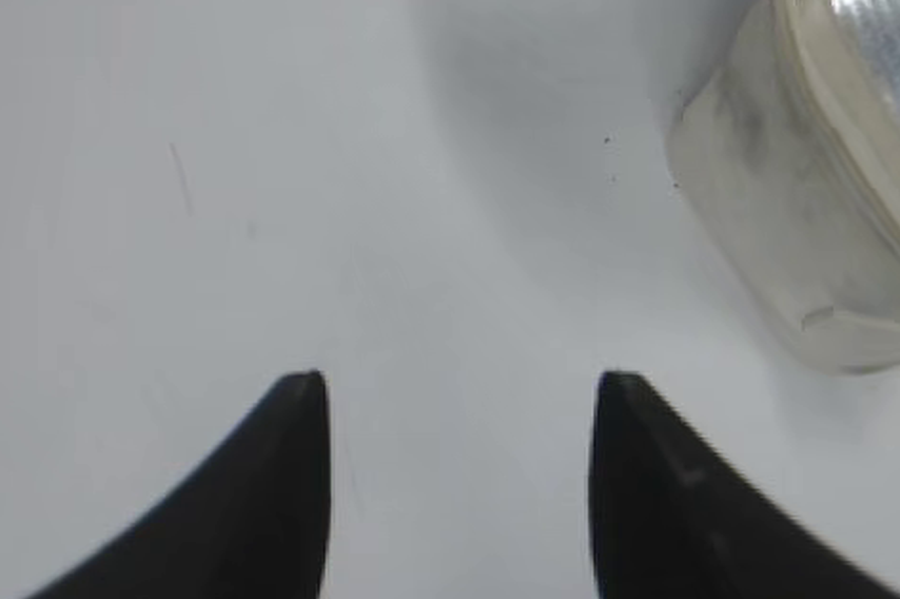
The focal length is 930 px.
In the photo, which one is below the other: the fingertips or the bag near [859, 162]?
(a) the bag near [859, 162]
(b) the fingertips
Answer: b
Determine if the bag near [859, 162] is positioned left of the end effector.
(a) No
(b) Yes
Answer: a
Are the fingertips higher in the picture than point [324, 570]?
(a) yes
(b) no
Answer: a
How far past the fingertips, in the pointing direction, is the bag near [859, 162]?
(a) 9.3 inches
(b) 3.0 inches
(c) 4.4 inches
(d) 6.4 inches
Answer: d
